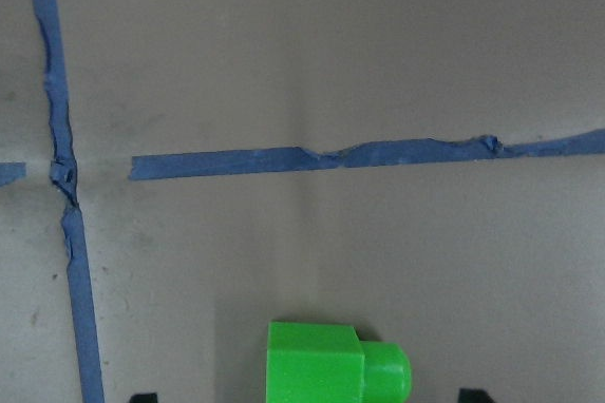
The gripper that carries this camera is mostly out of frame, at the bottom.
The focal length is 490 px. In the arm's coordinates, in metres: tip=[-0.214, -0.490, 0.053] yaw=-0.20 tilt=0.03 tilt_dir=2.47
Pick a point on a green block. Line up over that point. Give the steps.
Green block: pixel (334, 381)
Spot straight below the gripper: (302, 369)
Error right in the picture ≈ 0.012 m
Error up in the picture ≈ -0.005 m
Picture right, in the arm's axes = (cos(yaw), sin(yaw)) = (cos(-0.20), sin(-0.20)) = (0.980, -0.199)
Picture up, in the arm's axes = (-sin(yaw), cos(yaw)) = (0.199, 0.980)
Move = error right × picture right + error up × picture up = 0.012 × (0.980, -0.199) + (-0.005) × (0.199, 0.980) = (0.011, -0.007) m
New position = tip + move = (-0.214, -0.490) + (0.011, -0.007) = (-0.203, -0.497) m
Distance to move = √(0.011² + (-0.007)²) = 0.013 m
Lined up to begin with (within 0.02 m)? 0.013 < 0.02, so yes
